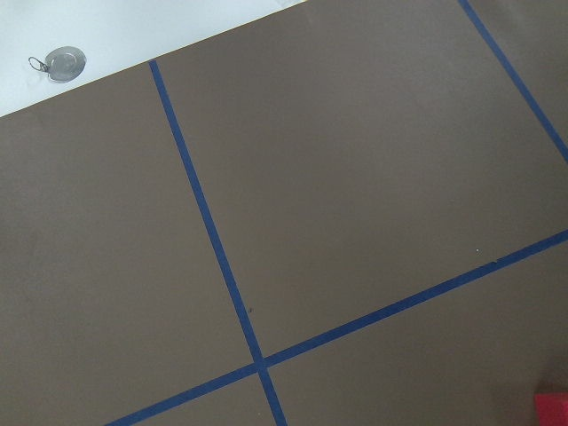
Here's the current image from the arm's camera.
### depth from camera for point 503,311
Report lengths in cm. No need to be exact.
42

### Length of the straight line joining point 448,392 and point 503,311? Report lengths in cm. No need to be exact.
10

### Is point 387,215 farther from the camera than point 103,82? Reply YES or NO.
NO

